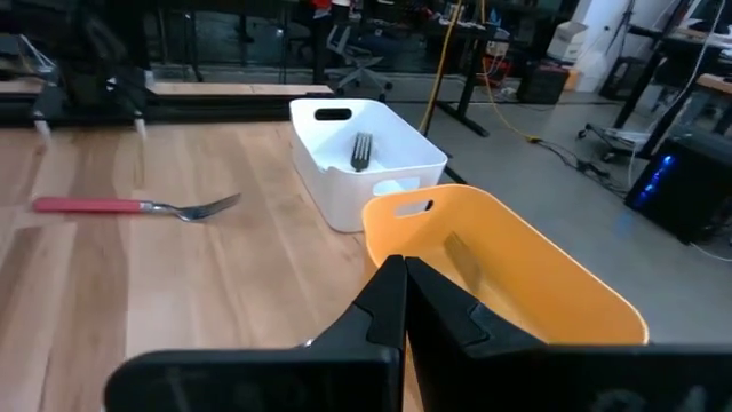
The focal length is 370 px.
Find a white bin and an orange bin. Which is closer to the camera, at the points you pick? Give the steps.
White bin: at (328, 149), depth ≈ 54.3 cm
Orange bin: at (534, 286), depth ≈ 32.9 cm
Comparison: 32.9 < 54.3
Answer: orange bin
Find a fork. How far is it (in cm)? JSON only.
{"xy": [47, 205], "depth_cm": 35.4}
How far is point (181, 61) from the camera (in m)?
3.310
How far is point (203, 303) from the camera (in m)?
0.301
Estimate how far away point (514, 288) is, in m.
0.347
